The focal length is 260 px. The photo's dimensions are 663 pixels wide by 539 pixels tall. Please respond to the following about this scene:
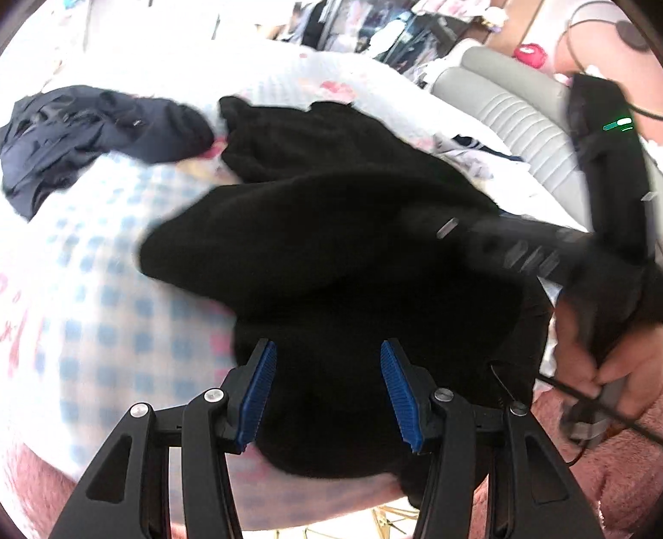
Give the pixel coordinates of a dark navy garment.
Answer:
(88, 129)

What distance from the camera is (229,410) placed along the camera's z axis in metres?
0.066

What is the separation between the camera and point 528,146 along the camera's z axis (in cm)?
75.1

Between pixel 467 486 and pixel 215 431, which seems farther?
pixel 215 431

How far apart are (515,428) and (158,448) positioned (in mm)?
104

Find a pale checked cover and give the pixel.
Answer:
(97, 301)

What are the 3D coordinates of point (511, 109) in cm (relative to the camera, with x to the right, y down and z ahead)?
(77.5, -69.5, 78.0)

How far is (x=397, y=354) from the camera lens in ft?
0.319

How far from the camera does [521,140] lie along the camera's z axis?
0.771 m

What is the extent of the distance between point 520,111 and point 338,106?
87.3 cm

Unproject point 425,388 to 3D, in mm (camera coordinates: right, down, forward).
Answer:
(31, 38, 76)

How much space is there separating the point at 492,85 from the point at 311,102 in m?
0.968

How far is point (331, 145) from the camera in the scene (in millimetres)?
391

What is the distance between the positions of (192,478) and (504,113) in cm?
132.2

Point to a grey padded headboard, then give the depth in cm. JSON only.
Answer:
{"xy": [517, 116], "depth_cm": 76.6}

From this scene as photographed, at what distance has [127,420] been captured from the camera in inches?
1.97

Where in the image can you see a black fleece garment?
(332, 231)

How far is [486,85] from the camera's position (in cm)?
86.4

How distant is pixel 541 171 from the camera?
0.717 m
